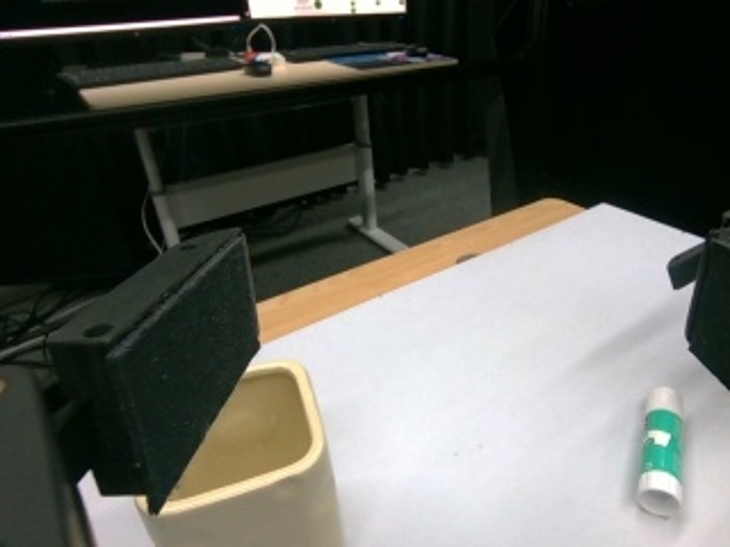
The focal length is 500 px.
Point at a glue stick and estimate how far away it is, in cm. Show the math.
Pixel: (660, 472)
Edge pixels: (644, 452), (680, 452)
Span in the image = 680 - 644 = 36 px
True span ≈ 2.3 cm
Distance from the camera = focal length × true span / span in the image = 500 × 2.3 / 36 = 31.9 cm
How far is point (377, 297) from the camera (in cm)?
52.2
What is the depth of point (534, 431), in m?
0.365
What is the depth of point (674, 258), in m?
0.349
